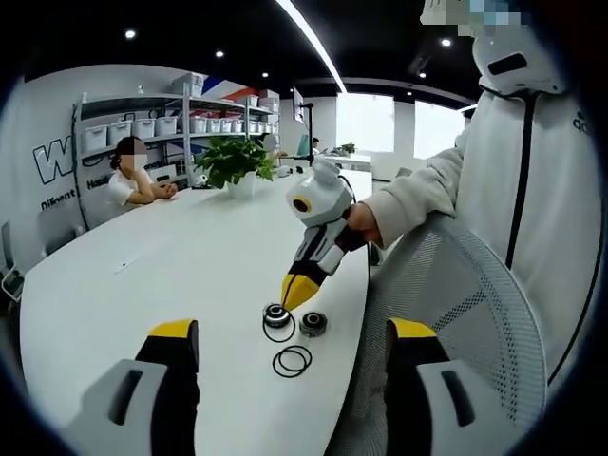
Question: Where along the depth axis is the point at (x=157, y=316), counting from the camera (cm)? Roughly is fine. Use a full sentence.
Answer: The distance from the camera to the point at (x=157, y=316) is 27 centimeters.

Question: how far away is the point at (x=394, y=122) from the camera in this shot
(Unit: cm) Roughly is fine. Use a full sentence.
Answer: From the lens, the point at (x=394, y=122) is about 447 centimeters away.

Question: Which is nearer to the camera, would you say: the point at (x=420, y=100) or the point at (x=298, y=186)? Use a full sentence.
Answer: Between the point at (x=420, y=100) and the point at (x=298, y=186), the one more in the foreground is the point at (x=298, y=186).

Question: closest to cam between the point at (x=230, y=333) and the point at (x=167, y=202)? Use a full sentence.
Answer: Of the two, the point at (x=230, y=333) and the point at (x=167, y=202), the one nearest the camera is the point at (x=230, y=333).

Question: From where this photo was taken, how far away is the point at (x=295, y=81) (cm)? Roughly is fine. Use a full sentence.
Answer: Looking through the camera, the point at (x=295, y=81) is about 422 centimeters away.

